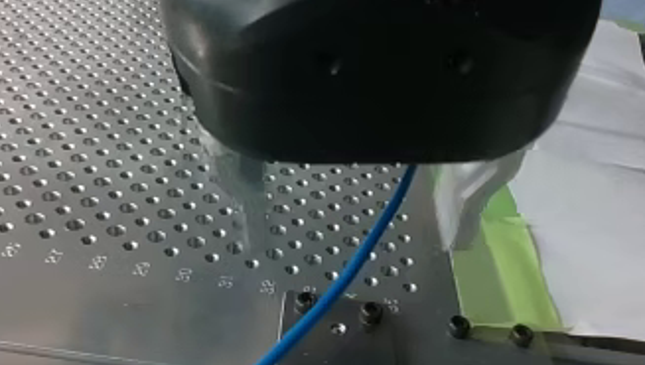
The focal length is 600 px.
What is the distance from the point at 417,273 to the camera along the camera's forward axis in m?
0.31

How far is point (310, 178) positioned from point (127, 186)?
4.21 inches

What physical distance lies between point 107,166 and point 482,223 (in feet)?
0.72

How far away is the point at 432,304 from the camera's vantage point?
0.29 meters

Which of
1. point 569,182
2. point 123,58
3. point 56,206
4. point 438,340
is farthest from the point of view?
point 123,58

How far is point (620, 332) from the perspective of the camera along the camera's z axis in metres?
0.30

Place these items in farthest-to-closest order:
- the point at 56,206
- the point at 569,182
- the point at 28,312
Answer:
the point at 569,182
the point at 56,206
the point at 28,312

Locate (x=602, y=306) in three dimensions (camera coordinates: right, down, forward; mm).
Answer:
(145, 65, 312)

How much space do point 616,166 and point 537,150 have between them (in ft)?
0.20

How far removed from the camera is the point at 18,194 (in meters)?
0.31

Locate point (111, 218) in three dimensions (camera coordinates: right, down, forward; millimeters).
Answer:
(-108, 18, 305)

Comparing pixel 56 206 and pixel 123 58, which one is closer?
pixel 56 206

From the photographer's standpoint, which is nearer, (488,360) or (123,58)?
(488,360)

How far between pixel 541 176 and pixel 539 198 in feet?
0.11

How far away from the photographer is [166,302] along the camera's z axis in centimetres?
26.2

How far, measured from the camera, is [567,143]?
19.11 inches

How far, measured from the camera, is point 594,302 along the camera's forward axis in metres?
0.31

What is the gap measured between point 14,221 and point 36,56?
0.671 ft

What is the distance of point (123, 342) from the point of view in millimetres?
240

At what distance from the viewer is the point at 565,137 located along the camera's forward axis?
0.49 metres

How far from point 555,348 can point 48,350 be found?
0.22m

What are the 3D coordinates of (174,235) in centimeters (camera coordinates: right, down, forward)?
(-7.5, 2.7, 30.1)

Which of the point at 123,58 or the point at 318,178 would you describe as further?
the point at 123,58
